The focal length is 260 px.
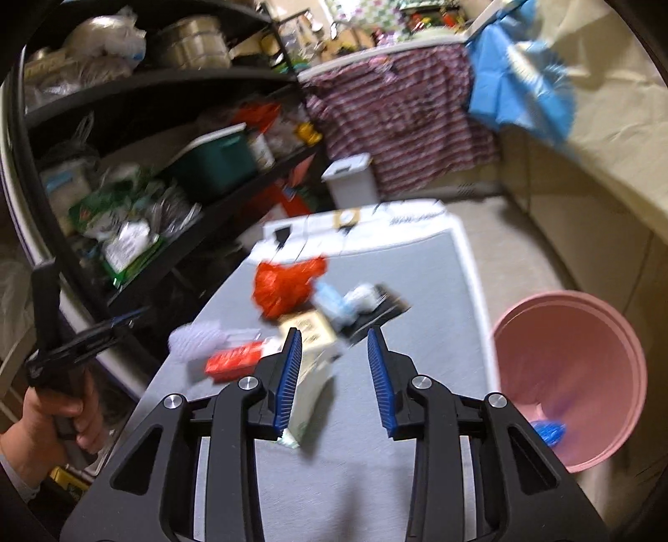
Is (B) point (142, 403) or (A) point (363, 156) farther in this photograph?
(A) point (363, 156)

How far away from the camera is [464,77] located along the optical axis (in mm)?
711

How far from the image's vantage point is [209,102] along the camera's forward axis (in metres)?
0.708

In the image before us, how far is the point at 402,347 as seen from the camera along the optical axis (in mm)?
257

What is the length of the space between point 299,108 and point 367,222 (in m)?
0.864

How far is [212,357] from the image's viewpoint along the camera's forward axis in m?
0.305

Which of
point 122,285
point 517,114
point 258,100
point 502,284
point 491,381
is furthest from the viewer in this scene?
point 258,100

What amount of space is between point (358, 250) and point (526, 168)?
2.315 feet

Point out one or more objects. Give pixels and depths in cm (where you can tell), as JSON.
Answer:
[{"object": "blue scrap", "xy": [549, 432]}, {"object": "pink bin", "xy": [585, 334]}, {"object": "pale carton", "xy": [313, 388]}, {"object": "grey-topped table", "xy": [376, 480], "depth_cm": 15.3}]

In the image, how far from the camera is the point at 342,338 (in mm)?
297

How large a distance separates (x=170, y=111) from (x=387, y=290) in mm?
828

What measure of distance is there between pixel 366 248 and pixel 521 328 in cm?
29.1

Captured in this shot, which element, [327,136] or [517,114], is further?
[327,136]

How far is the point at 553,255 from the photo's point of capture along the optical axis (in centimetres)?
63.4

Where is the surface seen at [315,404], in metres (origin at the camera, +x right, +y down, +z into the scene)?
(-0.018, 0.132, 0.234)

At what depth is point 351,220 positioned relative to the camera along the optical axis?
0.518m

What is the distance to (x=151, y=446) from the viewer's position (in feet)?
0.153

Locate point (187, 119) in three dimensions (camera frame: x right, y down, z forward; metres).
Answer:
(-0.574, -0.605, 0.752)
